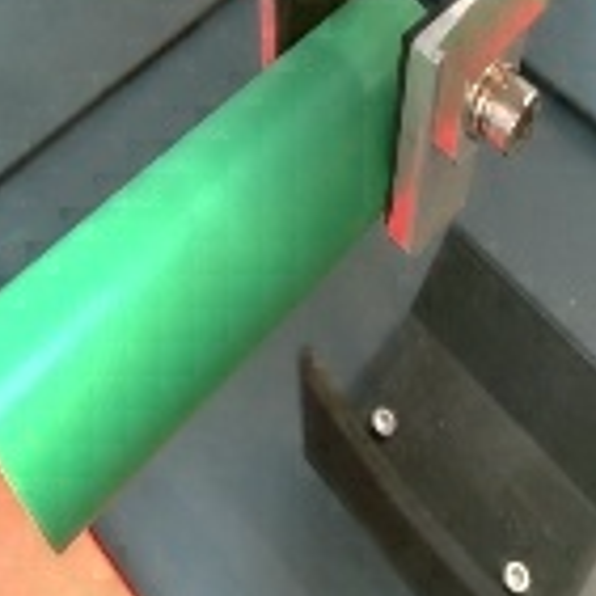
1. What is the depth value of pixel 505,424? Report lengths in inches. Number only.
12.1
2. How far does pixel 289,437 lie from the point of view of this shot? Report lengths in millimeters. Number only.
317
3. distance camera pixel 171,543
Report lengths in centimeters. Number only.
29.9
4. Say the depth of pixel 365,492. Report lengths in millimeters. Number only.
268
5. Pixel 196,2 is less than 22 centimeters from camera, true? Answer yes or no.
No.
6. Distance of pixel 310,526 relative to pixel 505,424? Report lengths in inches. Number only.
3.8
